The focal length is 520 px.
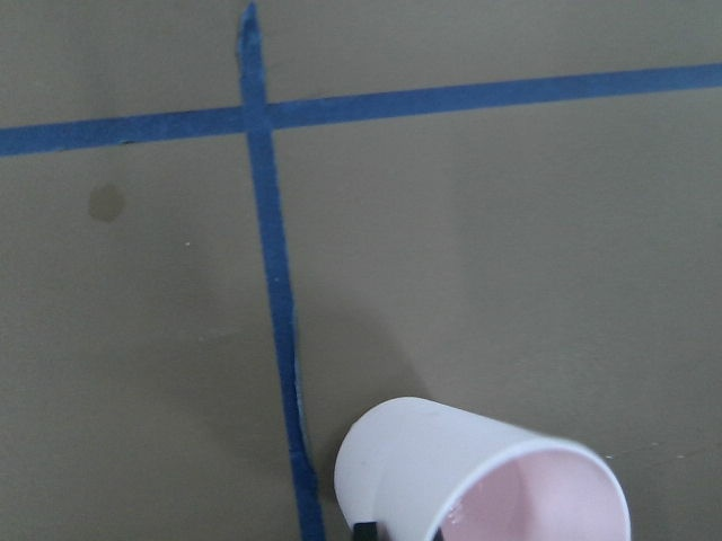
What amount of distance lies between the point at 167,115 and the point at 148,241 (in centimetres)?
4.9

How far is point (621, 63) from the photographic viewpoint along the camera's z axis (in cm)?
22.8

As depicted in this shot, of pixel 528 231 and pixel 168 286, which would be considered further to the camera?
pixel 528 231

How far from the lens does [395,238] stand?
0.721ft

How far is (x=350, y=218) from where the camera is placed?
0.216m

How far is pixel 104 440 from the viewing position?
0.208 meters

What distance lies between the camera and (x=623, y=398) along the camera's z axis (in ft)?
0.801

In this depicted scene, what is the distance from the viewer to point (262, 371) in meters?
0.216

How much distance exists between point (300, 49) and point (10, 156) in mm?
116

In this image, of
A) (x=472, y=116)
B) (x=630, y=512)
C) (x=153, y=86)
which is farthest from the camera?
(x=630, y=512)

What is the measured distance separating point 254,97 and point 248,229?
2.03 inches

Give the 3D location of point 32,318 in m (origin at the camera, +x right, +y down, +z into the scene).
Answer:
(-0.126, 0.017, 0.200)

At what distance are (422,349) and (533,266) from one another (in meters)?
0.061

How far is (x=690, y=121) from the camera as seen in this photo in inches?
9.29

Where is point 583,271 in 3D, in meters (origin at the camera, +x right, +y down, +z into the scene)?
(0.099, -0.001, 0.235)

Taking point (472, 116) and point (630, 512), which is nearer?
point (472, 116)

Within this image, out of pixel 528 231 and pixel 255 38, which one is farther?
pixel 528 231

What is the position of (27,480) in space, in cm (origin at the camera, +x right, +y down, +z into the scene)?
(-13.1, 8.2, 20.5)

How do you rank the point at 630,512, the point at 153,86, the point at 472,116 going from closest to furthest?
1. the point at 153,86
2. the point at 472,116
3. the point at 630,512

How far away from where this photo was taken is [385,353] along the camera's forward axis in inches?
8.82

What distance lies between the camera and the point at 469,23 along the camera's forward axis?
0.216 meters

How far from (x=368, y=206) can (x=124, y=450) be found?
13.9 centimetres

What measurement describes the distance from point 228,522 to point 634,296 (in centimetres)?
20.5
